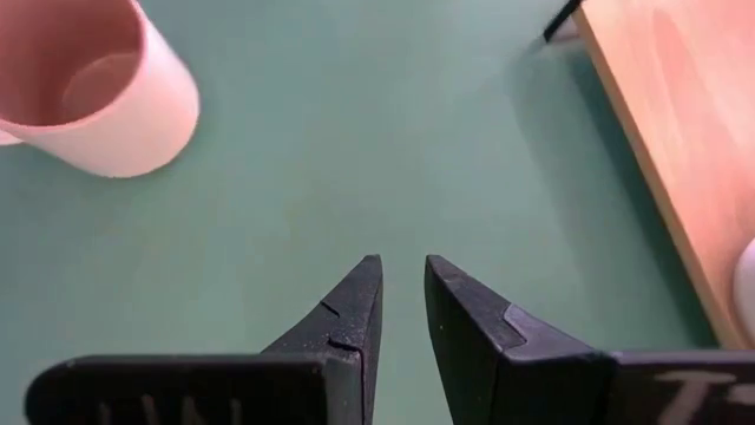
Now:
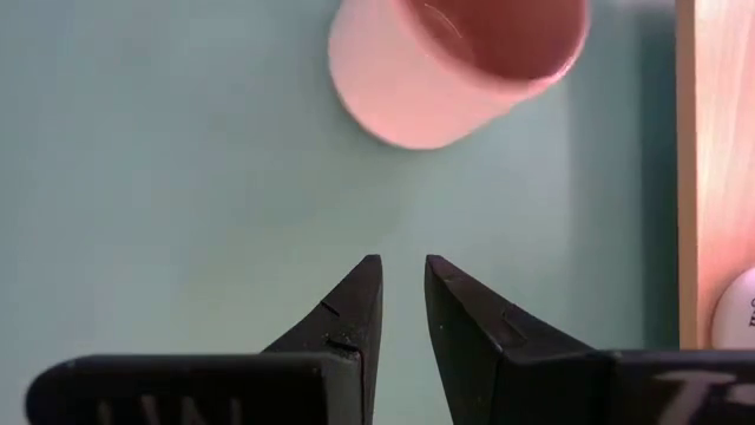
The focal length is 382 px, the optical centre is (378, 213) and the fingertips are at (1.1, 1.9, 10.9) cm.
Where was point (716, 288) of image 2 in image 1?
[723, 275]
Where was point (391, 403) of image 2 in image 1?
out of view
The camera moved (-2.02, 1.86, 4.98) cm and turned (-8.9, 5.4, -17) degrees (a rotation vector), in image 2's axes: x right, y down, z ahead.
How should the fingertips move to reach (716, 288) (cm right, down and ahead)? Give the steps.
In image 1: (723, 275)
Lens distortion: small
With the camera's turn undone = (723, 275) rotated by (8.9, -5.4, 17) degrees = (633, 297)
Disparity in x = 633 - 716 = -83 px
Pixels from centre = 633 - 378 = 255 px
Depth = (focal length * move right - pixels from centre * move ahead) / disparity = (382 * (-2.02) - 255 * 4.98) / (-83) = (-771.64 - 1269.9) / (-83) = -2041.54 / (-83) = 24.6 cm
Right of the camera ~ 22.1 cm
Down from the camera ~ 4.9 cm
Offset = (right, down, depth) - fingertips = (22.1, 4.9, 24.6) - (1.1, 1.9, 10.9) = (21.0, 3.0, 13.7) cm
Is that point where the fingertips would close? no
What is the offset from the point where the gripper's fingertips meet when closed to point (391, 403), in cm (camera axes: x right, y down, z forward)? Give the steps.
In image 1: out of view, so can't triangulate
Depth by eye ~ 24.2 cm
Right of the camera = (x - centre x) * depth / focal length = (391 - 378) * 24.2 / 382 = 0.8 cm
Down from the camera = (y - centre y) * depth / focal length = (403 - 213) * 24.2 / 382 = 12.0 cm
Offset = (right, down, depth) - fingertips = (0.8, 12.0, 24.2) - (1.1, 1.9, 10.9) = (-0.3, 10.1, 13.3) cm
Is that point where the fingertips would close? no
